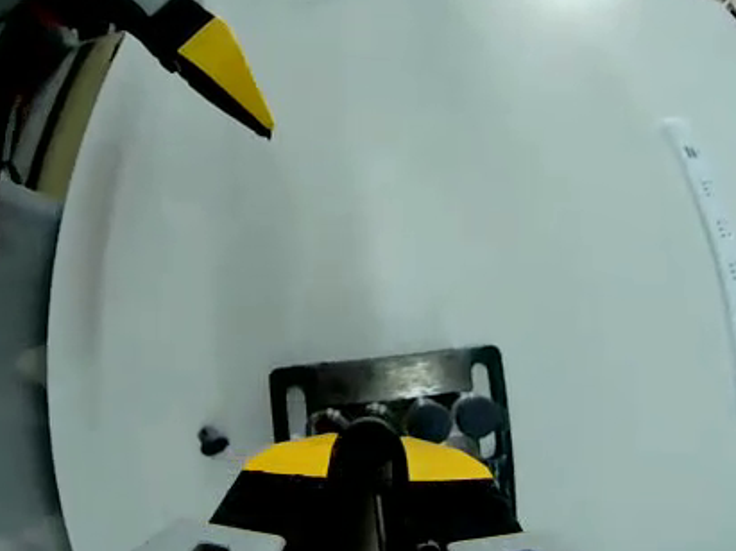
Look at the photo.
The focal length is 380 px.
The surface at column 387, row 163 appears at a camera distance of 256mm.
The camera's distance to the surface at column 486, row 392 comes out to 212mm.
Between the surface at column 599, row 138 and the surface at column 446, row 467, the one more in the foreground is the surface at column 446, row 467.
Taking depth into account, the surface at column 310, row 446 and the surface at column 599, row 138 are 318mm apart.
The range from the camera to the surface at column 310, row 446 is 97mm.
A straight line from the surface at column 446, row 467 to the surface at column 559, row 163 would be 252mm long.
